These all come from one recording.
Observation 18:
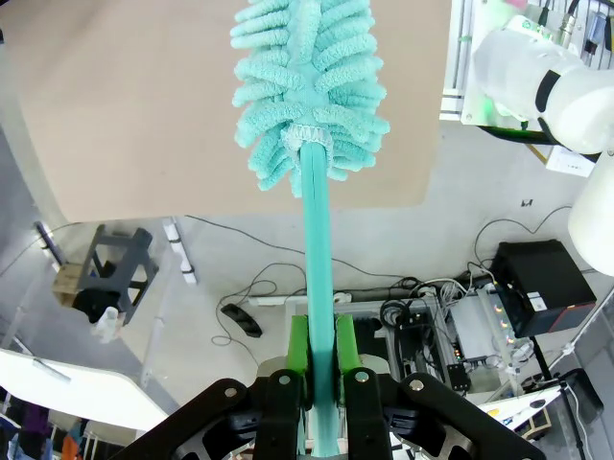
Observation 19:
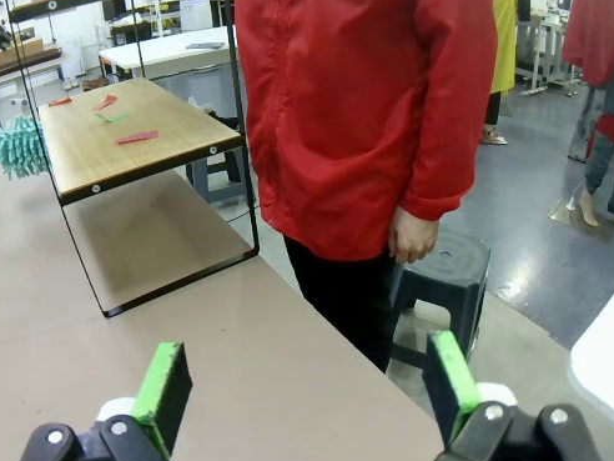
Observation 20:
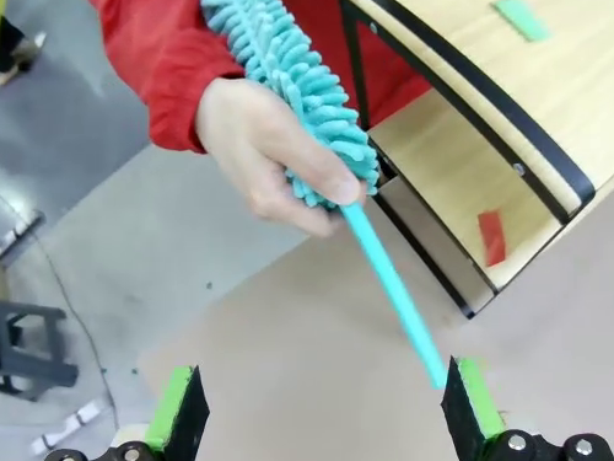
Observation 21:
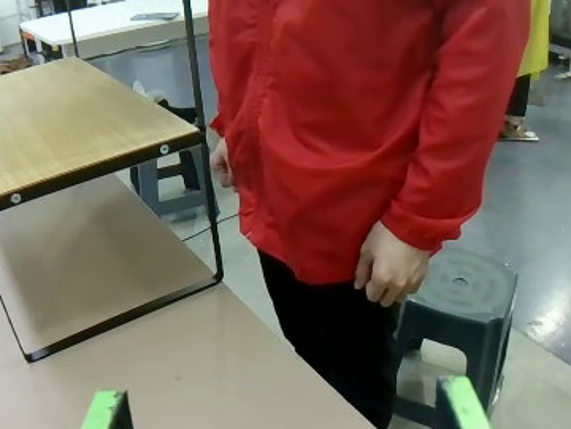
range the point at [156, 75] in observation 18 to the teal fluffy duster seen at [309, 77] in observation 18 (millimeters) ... 336
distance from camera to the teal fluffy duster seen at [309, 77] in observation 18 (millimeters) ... 124
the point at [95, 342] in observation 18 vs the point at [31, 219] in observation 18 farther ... point at [95, 342] in observation 18
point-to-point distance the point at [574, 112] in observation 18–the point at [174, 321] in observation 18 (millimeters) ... 2369
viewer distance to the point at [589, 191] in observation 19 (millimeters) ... 2041
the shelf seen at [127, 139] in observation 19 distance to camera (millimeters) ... 490
